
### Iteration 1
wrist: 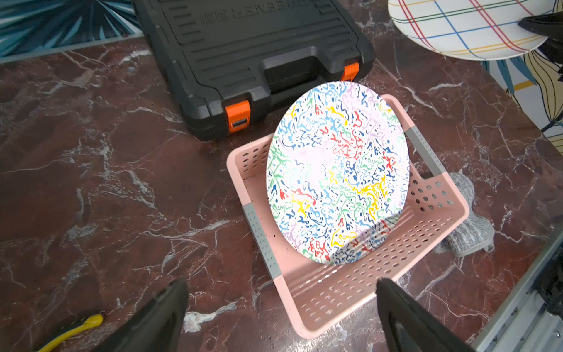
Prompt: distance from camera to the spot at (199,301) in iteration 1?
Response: 0.257 metres


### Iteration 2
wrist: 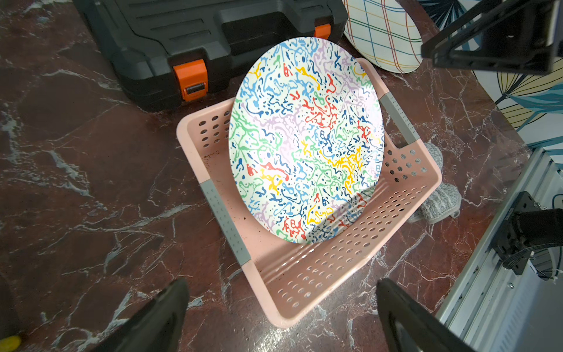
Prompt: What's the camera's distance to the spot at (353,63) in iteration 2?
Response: 0.282 metres


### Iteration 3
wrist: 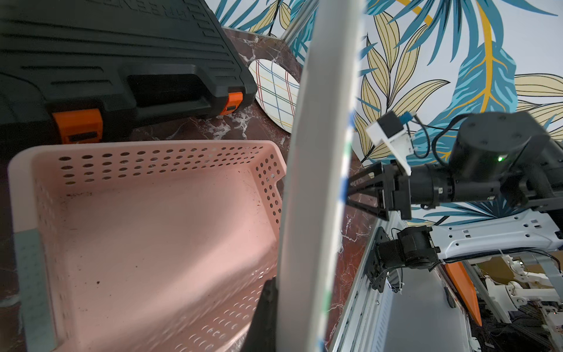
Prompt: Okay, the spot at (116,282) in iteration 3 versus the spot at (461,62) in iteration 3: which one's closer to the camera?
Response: the spot at (116,282) in iteration 3

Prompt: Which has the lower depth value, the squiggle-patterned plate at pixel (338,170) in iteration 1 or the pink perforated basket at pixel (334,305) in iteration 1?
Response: the pink perforated basket

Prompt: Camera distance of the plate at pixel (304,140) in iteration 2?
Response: 0.265 metres

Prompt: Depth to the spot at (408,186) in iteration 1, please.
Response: 0.353 metres

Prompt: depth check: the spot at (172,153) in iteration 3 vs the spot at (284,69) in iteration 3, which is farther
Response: the spot at (284,69) in iteration 3

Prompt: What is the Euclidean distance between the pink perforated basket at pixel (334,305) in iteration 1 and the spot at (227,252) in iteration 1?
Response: 0.153 metres

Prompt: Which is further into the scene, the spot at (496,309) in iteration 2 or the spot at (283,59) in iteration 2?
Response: the spot at (496,309) in iteration 2

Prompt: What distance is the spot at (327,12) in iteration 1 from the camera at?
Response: 0.379 metres

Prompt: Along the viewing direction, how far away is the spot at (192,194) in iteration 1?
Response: 0.299 metres

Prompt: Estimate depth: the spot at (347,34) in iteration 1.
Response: 0.368 metres

